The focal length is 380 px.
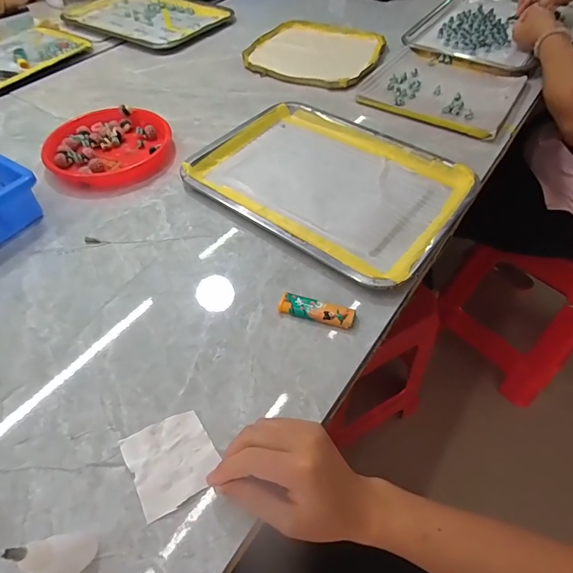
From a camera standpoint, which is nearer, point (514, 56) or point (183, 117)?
point (183, 117)

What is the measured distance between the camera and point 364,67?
0.733m

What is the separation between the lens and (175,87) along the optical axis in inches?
27.73

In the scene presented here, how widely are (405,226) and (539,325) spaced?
0.868 m

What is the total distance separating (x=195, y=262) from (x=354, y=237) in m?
0.192

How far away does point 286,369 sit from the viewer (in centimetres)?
36.2

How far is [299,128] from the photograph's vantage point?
2.024 ft

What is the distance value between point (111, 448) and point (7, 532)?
0.279 ft

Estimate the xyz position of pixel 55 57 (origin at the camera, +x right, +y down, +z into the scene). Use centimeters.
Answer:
(-47.7, -47.3, 78.4)

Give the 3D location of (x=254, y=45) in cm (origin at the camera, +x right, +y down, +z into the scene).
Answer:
(-6.8, -50.8, 80.1)

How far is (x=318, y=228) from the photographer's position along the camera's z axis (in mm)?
471

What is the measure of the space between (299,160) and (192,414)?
38.4 cm

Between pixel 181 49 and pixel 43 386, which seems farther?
pixel 181 49

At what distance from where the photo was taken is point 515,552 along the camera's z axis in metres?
0.279

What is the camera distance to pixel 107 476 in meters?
0.306

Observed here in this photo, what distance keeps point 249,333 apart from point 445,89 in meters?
0.586

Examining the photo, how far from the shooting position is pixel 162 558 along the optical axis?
0.272 meters

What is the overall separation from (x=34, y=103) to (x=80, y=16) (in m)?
0.403

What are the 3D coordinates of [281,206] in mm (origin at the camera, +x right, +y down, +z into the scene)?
(-6, -104, 496)

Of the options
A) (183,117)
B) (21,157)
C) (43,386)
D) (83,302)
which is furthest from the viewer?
(183,117)

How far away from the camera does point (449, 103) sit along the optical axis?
2.107 feet

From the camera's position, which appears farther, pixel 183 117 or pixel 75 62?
pixel 75 62

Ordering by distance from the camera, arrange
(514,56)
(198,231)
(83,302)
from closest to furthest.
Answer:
(83,302), (198,231), (514,56)
